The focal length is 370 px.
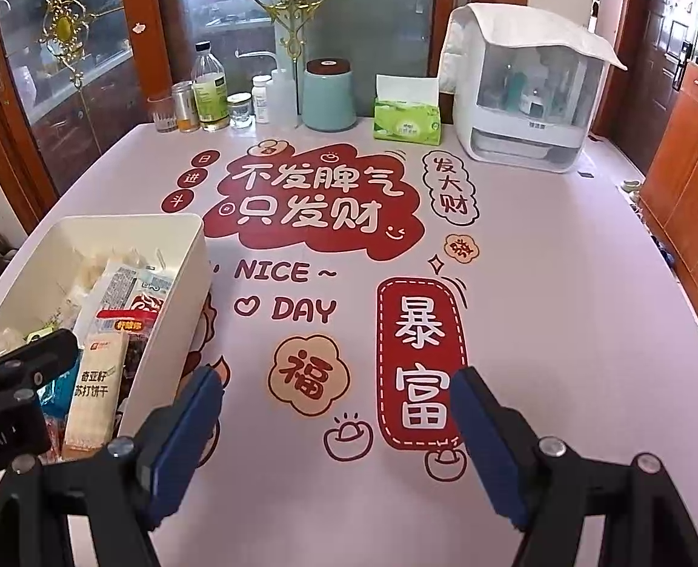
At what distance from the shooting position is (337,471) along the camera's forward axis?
11.64 inches

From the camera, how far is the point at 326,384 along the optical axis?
353mm

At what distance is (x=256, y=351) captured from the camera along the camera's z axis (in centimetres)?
37.5

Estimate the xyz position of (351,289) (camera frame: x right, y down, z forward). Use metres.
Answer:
(0.002, 0.007, 0.432)

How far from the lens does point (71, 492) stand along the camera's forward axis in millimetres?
57

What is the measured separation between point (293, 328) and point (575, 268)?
0.400 meters

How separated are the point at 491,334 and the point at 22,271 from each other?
0.568 metres

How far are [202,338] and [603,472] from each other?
386 mm

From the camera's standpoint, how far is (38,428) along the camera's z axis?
78mm

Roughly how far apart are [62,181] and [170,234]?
3.360 feet

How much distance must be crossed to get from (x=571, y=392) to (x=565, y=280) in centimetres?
17.3

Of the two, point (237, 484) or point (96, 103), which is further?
point (96, 103)

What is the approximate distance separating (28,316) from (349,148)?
0.593m

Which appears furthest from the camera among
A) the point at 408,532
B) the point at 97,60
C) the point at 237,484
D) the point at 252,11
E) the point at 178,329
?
the point at 97,60

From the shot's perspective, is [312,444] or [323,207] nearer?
[312,444]

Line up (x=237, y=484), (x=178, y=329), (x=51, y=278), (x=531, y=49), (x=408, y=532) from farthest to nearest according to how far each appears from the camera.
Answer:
(x=531, y=49), (x=51, y=278), (x=178, y=329), (x=237, y=484), (x=408, y=532)

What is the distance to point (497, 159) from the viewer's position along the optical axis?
0.632 meters

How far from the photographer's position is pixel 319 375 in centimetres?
36.0

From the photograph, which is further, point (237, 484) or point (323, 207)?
point (323, 207)

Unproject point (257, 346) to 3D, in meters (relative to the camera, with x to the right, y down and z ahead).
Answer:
(-0.095, 0.067, 0.378)

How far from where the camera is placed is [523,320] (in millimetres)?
406

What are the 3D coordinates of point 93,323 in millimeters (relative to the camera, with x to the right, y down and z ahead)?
(-260, 43, 312)

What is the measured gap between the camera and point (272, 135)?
69.1 cm
